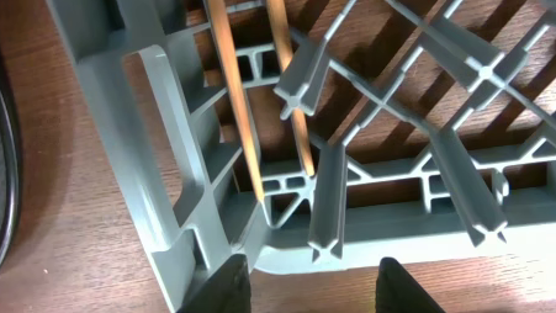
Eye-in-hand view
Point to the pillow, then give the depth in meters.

This photo doesn't show any pillow.

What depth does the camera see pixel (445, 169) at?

0.159 m

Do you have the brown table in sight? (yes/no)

Yes

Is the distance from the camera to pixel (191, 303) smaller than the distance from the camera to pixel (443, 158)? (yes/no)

Yes

